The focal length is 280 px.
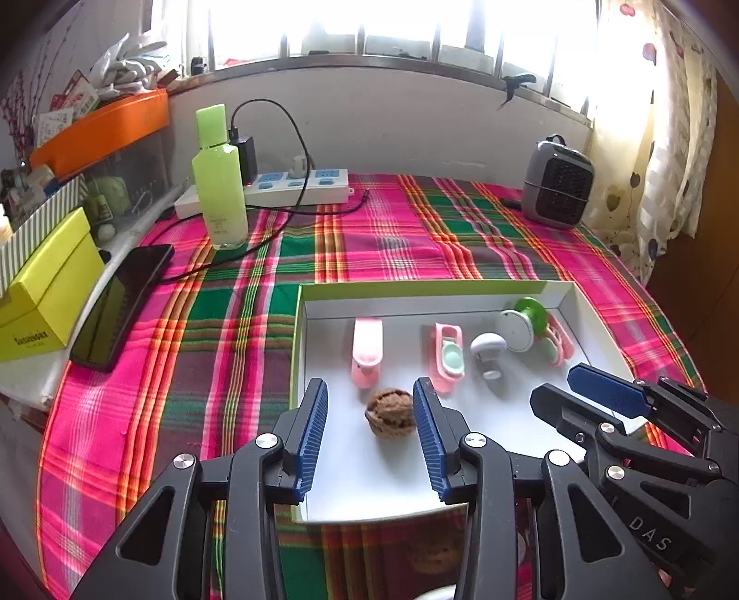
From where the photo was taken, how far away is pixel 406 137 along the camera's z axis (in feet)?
1.554

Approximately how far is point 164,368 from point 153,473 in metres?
0.084

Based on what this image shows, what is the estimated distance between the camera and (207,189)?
22.6 cm

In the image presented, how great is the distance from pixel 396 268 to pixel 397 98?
1.282ft

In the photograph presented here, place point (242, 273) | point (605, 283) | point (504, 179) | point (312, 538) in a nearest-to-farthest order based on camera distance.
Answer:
point (312, 538)
point (242, 273)
point (605, 283)
point (504, 179)

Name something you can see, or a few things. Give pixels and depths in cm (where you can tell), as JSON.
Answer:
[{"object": "tray", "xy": [300, 369]}, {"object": "walnut", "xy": [390, 411], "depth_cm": 14.0}]

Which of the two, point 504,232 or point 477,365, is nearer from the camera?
point 477,365

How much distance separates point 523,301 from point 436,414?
156 millimetres

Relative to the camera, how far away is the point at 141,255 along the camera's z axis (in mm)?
245

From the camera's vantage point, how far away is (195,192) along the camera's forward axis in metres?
0.343

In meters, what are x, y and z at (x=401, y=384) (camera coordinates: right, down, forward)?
(0.021, 0.046, 0.180)

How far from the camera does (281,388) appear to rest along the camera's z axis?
17.4cm

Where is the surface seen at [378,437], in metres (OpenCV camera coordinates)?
(0.005, 0.072, 0.155)

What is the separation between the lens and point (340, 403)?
0.169 meters

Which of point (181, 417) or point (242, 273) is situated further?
point (242, 273)

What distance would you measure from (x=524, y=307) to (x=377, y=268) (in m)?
0.135

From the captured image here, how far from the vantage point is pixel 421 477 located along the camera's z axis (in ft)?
0.456

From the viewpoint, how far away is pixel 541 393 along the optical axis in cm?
12.0
